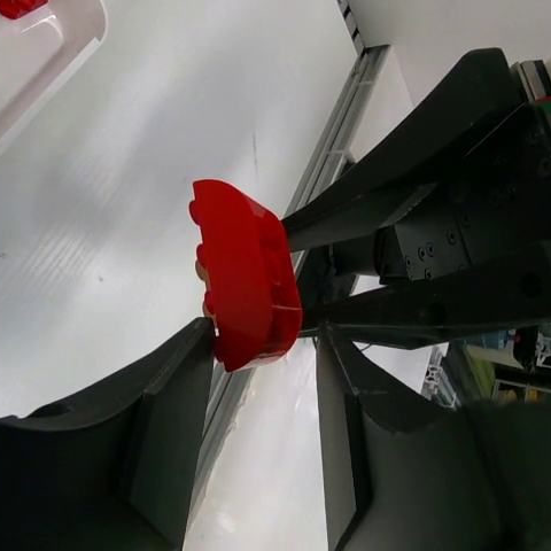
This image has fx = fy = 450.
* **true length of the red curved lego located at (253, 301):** 5.8cm
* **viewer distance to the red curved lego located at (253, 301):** 13.9cm
